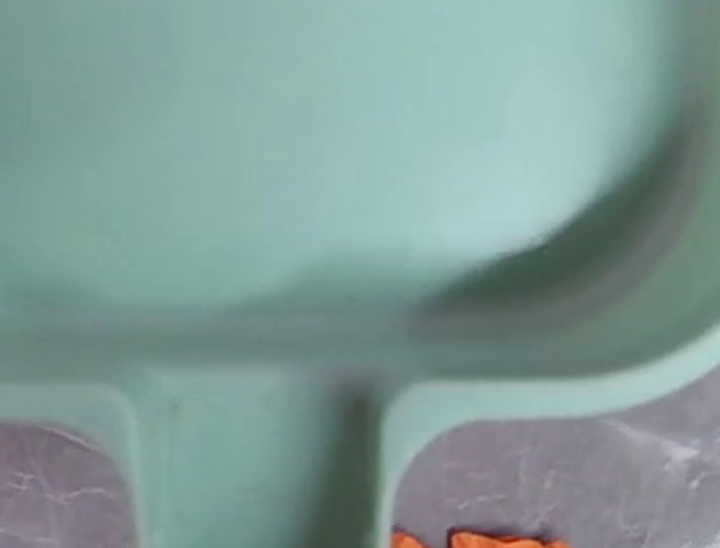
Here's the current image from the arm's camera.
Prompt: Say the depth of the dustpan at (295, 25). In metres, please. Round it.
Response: 0.10 metres.

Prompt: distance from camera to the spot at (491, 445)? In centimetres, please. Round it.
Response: The camera is 30 centimetres from the spot at (491, 445).

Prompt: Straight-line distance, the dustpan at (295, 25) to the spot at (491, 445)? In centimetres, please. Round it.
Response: approx 22 centimetres

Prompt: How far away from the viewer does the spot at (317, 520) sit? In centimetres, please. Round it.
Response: 7 centimetres or so.

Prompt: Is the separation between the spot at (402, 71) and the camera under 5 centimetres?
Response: no

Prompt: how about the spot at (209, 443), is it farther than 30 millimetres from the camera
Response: yes

